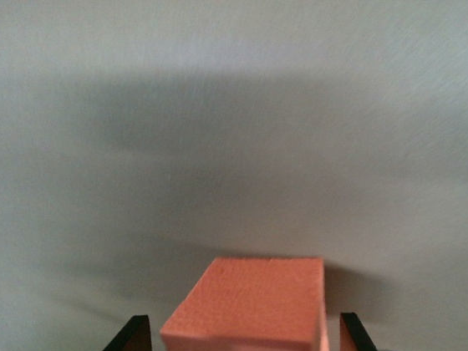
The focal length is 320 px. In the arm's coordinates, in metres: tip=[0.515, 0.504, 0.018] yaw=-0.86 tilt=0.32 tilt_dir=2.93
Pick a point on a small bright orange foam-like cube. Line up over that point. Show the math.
Small bright orange foam-like cube: pixel (249, 327)
Going straight down, the gripper lands at: (245, 319)
Gap right in the picture ≈ 0.011 m
Gap up in the picture ≈ 0.021 m (measured parallel to the ground, though from here the point appears below the landing spot)
Picture right, in the arm's axes = (cos(yaw), sin(yaw)) = (cos(-0.86), sin(-0.86)) = (0.652, -0.758)
Picture up, in the arm's axes = (-sin(yaw), cos(yaw)) = (0.758, 0.652)
Move = gap right × picture right + gap up × picture up = 0.011 × (0.652, -0.758) + 0.021 × (0.758, 0.652) = (0.023, 0.005) m
New position = tip + move = (0.515, 0.504) + (0.023, 0.005) = (0.538, 0.509) m
Distance to move = √(0.023² + 0.005²) = 0.024 m
Lined up before moving (within 0.02 m)? 0.024 ≥ 0.02, so no
